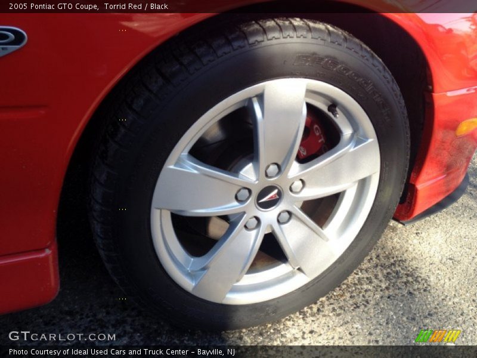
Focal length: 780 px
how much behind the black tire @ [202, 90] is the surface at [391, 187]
Around 1.0 feet deeper.
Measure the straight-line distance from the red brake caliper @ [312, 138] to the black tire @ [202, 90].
About 1.2 feet apart.
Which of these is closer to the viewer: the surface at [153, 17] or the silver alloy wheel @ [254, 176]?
the surface at [153, 17]
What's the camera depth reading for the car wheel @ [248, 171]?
About 4.7 feet from the camera.
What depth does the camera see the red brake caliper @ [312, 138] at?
The red brake caliper @ [312, 138] sits about 5.2 feet away.
